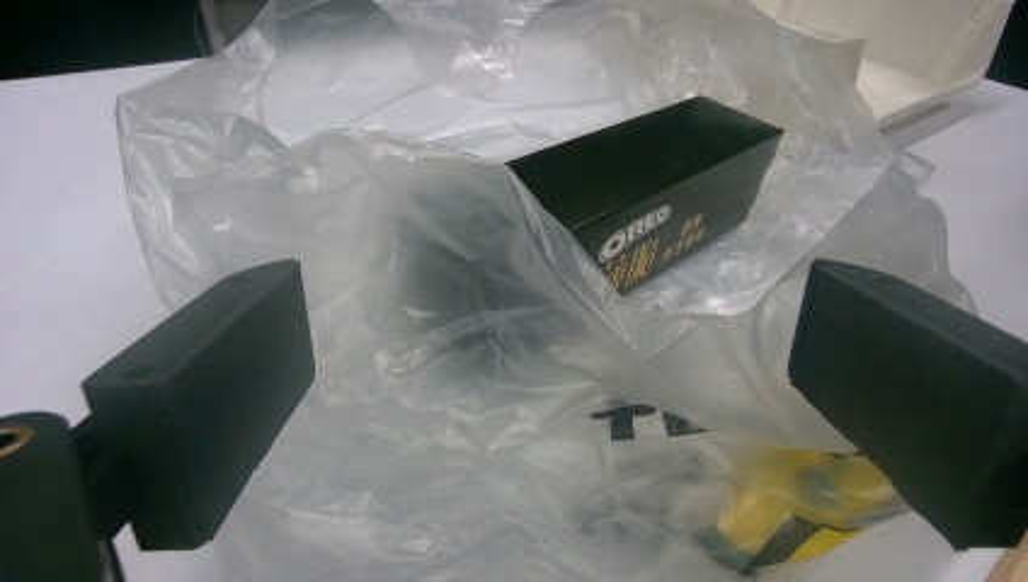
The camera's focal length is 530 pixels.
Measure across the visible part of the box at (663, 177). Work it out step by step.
True span ≈ 6.8 cm
Endpoints: (628, 118), (704, 243)
Apparent span = sqrt((704 - 628)^2 + (243 - 118)^2) = 146 px
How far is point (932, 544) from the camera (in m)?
0.168
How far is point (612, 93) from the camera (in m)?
0.304
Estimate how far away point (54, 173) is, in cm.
27.8
